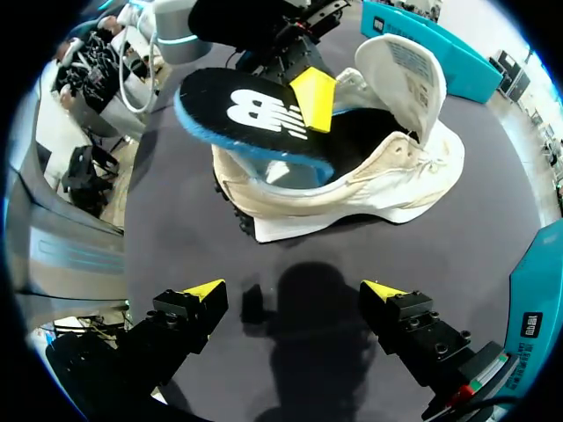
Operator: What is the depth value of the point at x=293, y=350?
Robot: It's roughly 0.159 m from the lens.
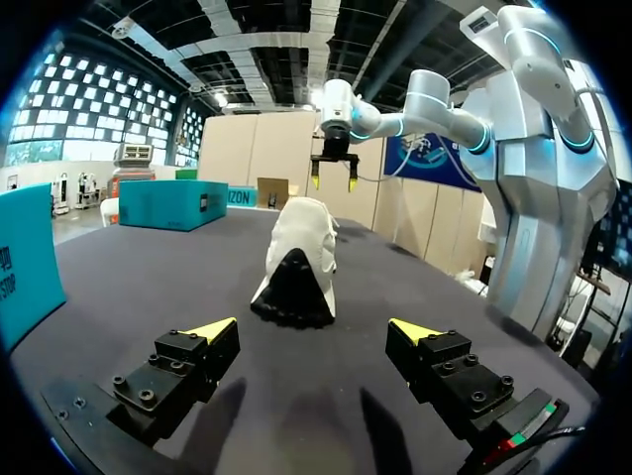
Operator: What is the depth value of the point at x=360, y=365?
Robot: It's roughly 0.151 m from the lens.
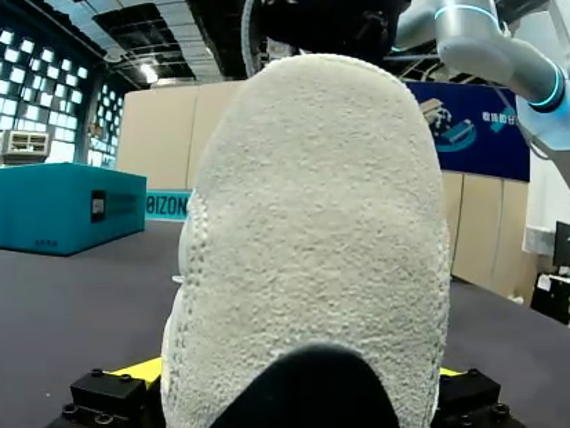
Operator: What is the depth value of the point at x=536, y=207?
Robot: It's roughly 2.089 m from the lens.
